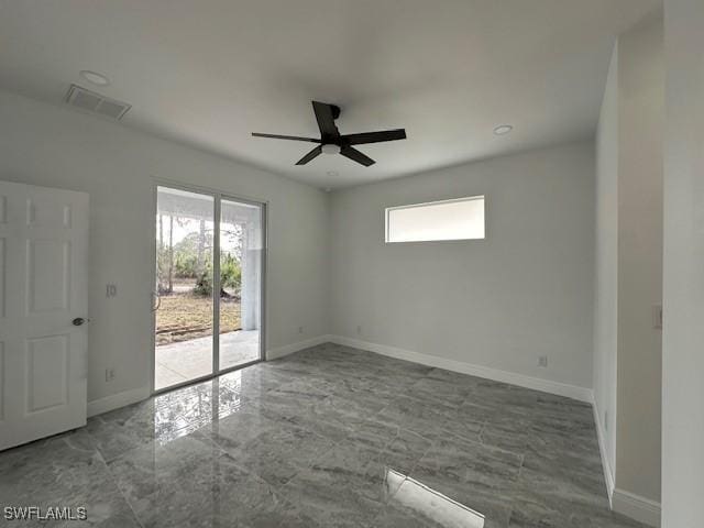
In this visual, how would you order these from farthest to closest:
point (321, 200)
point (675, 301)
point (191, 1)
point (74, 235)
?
point (321, 200) > point (74, 235) > point (191, 1) > point (675, 301)

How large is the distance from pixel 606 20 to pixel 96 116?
4007 millimetres

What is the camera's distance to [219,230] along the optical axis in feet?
12.9

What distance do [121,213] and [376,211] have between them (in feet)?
11.0

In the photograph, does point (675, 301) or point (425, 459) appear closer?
point (675, 301)

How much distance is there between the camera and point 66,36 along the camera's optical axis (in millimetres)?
1839

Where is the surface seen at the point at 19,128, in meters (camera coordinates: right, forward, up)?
(-2.74, 2.48, 1.12)

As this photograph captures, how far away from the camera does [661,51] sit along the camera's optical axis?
5.61 feet

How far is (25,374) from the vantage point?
7.86 ft

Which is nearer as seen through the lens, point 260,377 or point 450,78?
point 450,78

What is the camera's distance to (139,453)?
2291mm

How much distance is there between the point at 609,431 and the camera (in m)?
2.04

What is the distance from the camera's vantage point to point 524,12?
64.8 inches

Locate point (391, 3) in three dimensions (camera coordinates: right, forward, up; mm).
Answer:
(208, 1604, 1386)

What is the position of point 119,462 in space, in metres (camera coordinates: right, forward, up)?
(-1.69, 2.19, -1.44)

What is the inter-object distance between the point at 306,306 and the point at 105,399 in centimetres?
280

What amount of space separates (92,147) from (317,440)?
133 inches

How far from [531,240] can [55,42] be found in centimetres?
448

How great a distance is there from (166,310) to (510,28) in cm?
400

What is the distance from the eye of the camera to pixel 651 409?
1.69 metres

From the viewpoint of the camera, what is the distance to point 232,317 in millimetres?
4113

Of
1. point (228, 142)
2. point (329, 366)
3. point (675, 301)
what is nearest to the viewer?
point (675, 301)

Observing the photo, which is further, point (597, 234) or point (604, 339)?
point (597, 234)
